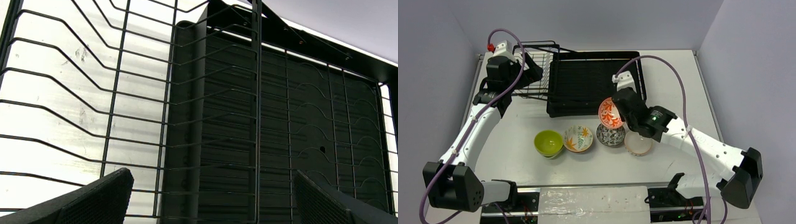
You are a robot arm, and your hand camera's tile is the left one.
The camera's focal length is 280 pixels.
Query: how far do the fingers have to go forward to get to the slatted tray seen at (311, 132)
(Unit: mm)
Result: 234 mm.
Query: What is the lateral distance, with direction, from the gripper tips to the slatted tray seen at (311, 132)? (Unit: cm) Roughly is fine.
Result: Right: 15 cm.
